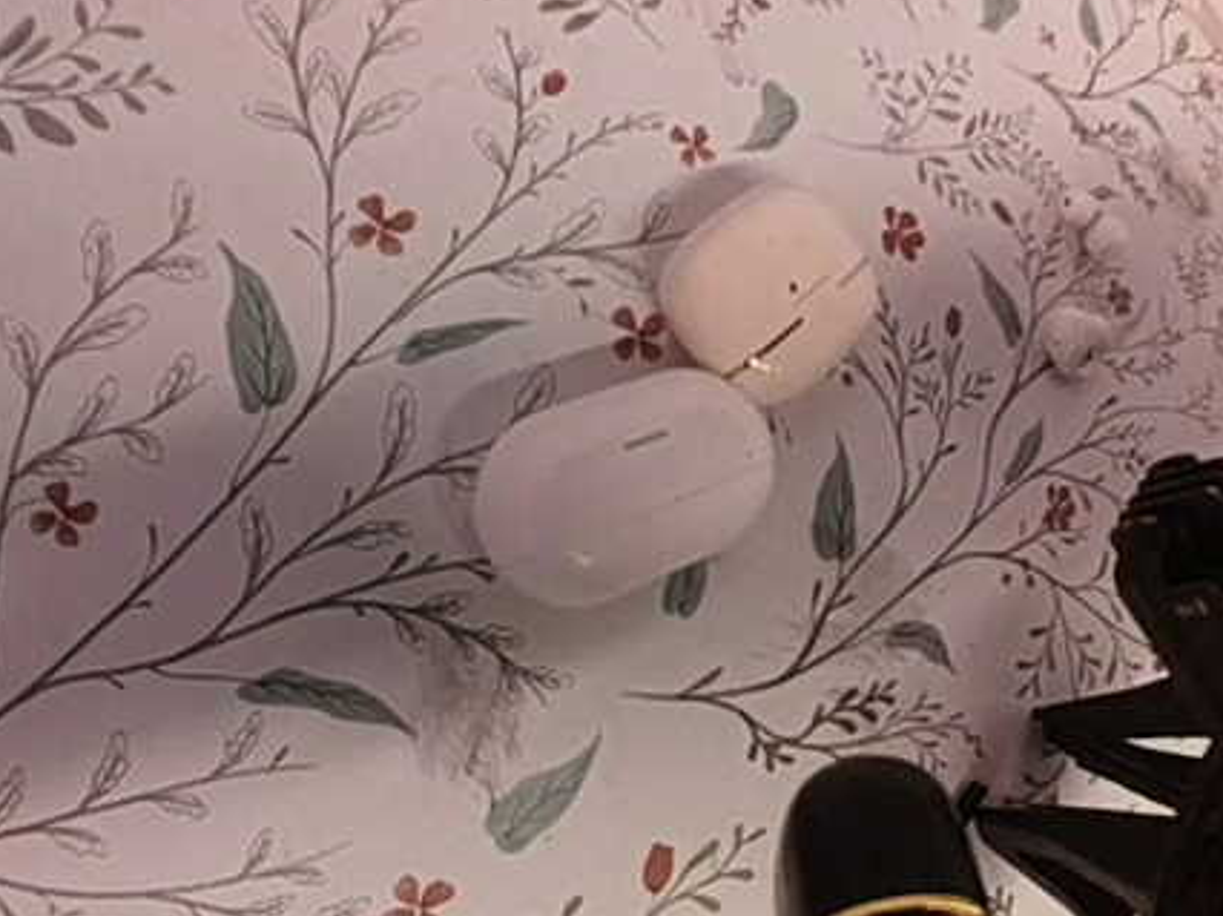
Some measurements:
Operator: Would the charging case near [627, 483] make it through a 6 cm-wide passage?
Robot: yep
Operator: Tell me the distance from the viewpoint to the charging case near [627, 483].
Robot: 0.187 m
